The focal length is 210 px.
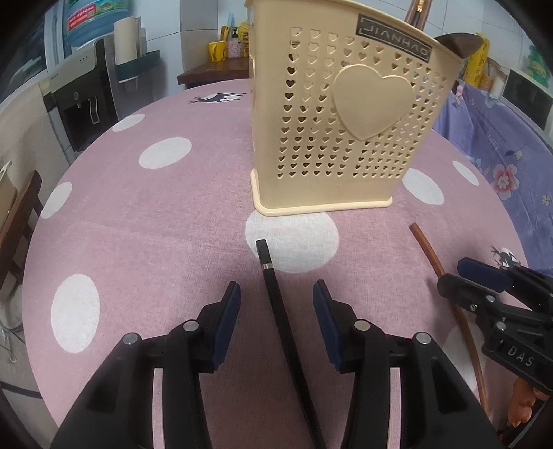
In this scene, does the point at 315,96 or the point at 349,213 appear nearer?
the point at 315,96

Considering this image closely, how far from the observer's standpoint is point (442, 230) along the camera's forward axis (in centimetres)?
17.3

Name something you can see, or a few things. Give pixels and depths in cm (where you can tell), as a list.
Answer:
- water dispenser (79,100)
- black chopstick (286,331): 11.5 cm
- pink dotted tablecloth (138,224): 15.5 cm
- cream perforated utensil holder (338,138): 12.1 cm

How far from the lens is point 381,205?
0.591 ft

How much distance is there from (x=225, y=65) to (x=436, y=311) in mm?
917

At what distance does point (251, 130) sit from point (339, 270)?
0.21m

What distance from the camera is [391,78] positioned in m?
0.08

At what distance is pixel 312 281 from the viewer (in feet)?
0.45

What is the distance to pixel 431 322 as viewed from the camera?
118 mm

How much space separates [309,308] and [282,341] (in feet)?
0.09

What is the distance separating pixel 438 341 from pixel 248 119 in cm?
33.9

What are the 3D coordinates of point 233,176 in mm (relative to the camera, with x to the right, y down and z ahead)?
(-41, -53, 195)

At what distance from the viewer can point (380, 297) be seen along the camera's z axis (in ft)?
0.43

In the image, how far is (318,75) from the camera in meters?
0.08

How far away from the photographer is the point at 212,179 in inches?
7.53

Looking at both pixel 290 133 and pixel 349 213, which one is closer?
pixel 290 133

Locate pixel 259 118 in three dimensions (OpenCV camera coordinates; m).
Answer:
(-0.010, -0.063, 0.106)

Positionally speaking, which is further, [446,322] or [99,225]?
[99,225]
